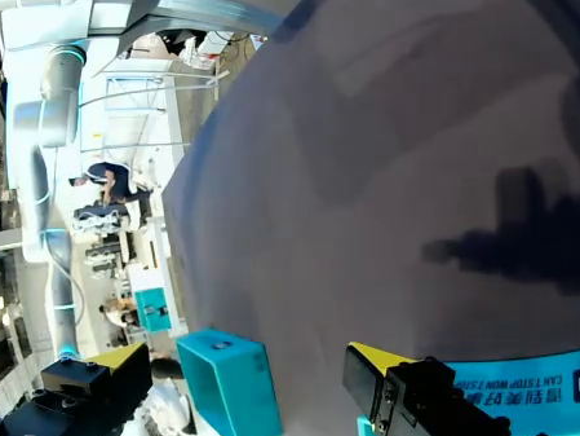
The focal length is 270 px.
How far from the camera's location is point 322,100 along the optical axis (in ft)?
1.386

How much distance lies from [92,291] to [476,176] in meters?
7.330

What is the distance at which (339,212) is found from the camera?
1.396ft

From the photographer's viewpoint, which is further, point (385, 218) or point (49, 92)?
point (49, 92)

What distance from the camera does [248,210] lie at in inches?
24.64

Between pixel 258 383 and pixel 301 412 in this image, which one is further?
pixel 258 383

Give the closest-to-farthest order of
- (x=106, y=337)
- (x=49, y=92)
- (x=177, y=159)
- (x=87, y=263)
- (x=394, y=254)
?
1. (x=394, y=254)
2. (x=49, y=92)
3. (x=177, y=159)
4. (x=87, y=263)
5. (x=106, y=337)

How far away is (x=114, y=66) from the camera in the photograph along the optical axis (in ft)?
8.459

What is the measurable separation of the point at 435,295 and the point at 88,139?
396.1 cm

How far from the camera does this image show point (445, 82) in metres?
0.267

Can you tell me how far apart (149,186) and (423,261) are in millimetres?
4185

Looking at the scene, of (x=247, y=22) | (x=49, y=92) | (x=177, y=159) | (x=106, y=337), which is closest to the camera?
(x=49, y=92)

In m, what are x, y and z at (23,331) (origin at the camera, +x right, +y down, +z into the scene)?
(-6.325, 2.623, 3.752)

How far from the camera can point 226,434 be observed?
59.2cm

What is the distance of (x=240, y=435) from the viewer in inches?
20.22

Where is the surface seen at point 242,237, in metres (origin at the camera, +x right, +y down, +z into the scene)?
(-0.116, 0.047, 0.657)

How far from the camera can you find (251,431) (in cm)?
53.4

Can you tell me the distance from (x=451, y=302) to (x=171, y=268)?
5.319ft

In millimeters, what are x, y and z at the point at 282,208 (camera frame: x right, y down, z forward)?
(-15, -17, 530)

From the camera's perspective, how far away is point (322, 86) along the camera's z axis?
0.419m

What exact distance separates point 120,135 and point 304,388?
4438 millimetres

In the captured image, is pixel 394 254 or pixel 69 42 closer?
pixel 394 254

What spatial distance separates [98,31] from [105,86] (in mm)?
3083
